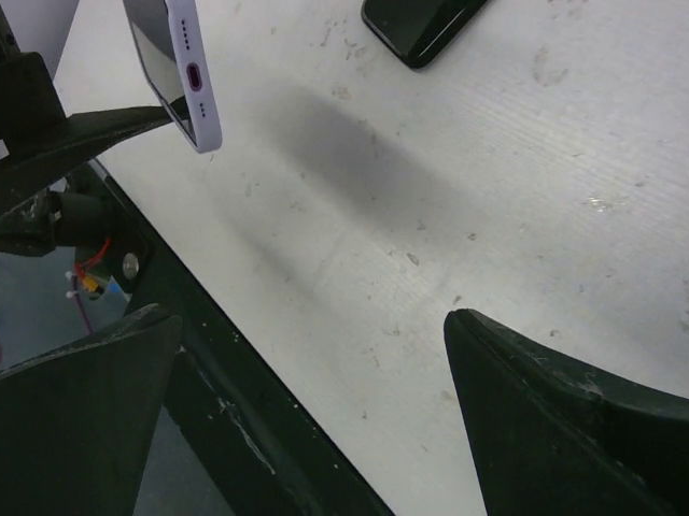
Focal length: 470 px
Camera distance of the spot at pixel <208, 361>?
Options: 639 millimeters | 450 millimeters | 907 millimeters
450 millimeters

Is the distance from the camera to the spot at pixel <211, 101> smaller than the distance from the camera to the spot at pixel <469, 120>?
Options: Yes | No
Yes

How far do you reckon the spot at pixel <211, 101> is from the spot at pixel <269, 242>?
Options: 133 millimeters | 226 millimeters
226 millimeters

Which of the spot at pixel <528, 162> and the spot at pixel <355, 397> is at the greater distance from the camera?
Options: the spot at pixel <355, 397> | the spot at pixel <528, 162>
the spot at pixel <355, 397>

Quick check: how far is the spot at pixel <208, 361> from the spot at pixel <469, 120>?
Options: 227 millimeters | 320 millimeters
320 millimeters

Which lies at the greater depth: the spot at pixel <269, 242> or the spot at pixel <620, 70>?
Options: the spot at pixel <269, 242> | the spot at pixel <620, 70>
the spot at pixel <269, 242>

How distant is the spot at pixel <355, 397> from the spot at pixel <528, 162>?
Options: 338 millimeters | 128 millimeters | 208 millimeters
208 millimeters

